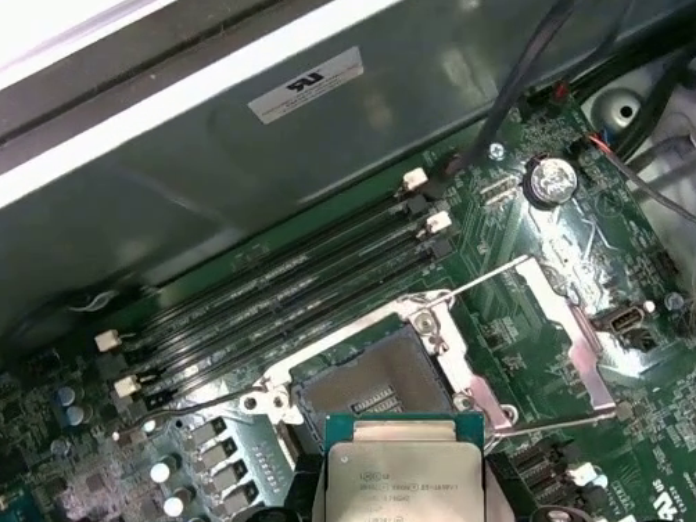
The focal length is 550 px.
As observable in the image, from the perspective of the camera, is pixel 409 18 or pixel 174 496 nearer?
pixel 409 18

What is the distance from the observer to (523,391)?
0.23m

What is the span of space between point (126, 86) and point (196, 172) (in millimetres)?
58

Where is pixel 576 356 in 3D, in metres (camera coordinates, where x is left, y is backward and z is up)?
(-0.077, -0.182, -0.033)

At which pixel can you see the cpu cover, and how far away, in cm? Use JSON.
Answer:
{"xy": [571, 316], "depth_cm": 17.6}

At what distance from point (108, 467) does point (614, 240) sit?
24.1 centimetres

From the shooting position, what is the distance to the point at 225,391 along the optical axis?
241mm

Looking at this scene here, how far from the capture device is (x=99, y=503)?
0.24 meters

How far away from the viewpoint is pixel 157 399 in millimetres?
237

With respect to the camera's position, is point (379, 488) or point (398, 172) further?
point (398, 172)

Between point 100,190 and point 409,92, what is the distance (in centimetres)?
9.6

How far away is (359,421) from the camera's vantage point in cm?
15.0

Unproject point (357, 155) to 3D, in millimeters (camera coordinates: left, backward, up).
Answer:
(-4, -214, 41)

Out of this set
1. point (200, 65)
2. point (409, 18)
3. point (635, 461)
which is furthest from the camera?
point (635, 461)

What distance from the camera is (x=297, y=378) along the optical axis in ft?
0.78

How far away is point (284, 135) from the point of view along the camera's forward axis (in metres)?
0.16

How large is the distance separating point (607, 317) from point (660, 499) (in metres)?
0.08

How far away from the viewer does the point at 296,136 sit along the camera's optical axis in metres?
0.17
